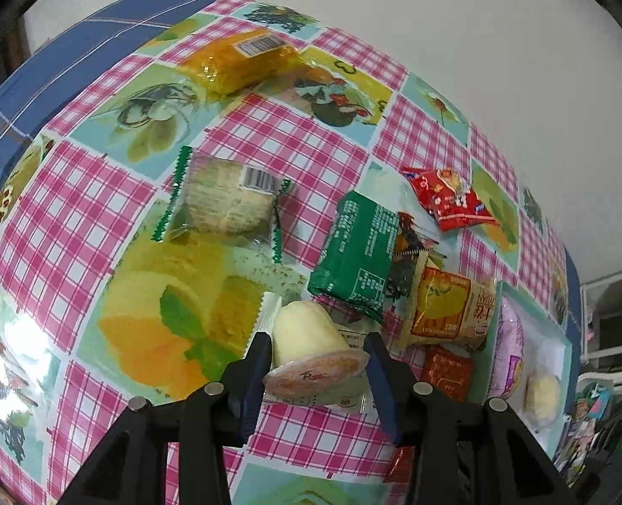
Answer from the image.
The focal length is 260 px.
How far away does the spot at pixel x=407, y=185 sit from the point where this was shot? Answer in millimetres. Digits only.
224
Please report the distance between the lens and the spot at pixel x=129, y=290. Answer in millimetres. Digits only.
125
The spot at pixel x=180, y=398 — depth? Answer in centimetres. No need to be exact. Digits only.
12
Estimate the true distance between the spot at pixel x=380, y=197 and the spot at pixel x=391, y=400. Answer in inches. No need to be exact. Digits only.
7
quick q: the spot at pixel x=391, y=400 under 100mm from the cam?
yes
